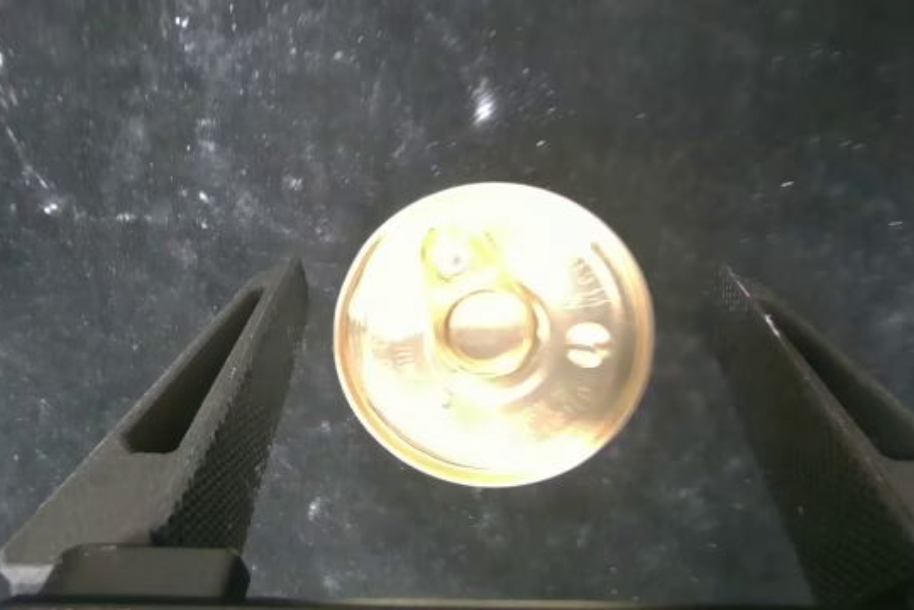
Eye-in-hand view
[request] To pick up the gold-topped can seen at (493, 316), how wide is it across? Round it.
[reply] My estimate is 7cm.
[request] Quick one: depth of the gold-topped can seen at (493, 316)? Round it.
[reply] 11cm, roughly.
